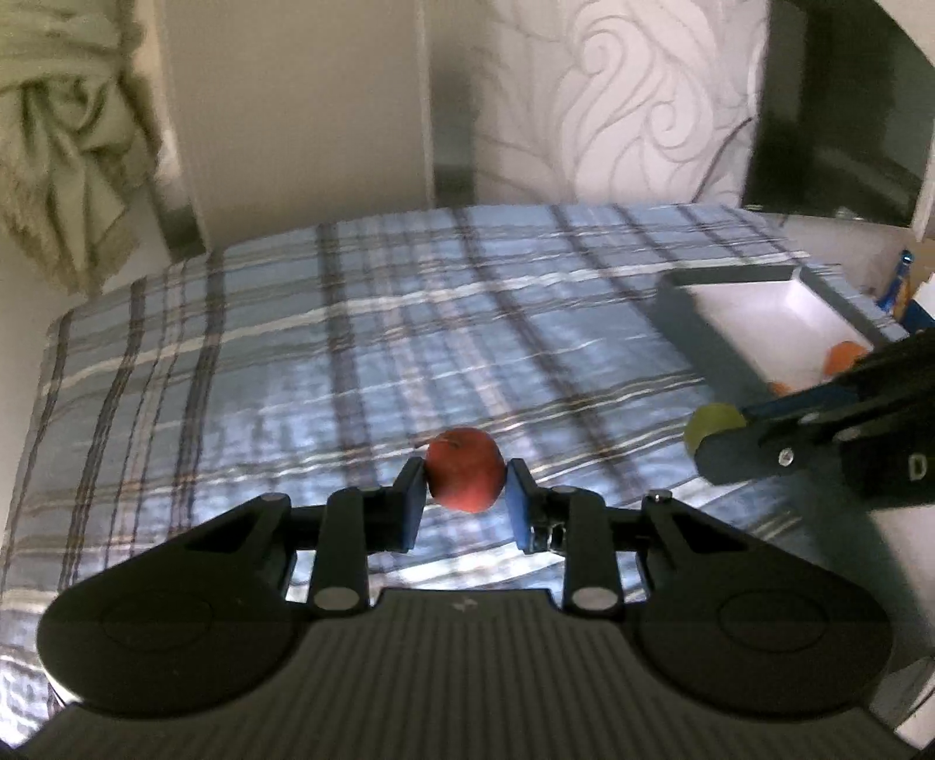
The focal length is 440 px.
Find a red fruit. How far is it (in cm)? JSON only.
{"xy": [466, 468], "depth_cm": 14.8}
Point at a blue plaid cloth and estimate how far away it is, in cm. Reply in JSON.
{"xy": [297, 362], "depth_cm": 28.2}
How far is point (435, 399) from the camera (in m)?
0.254
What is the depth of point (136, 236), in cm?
36.2
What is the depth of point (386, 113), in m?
0.419
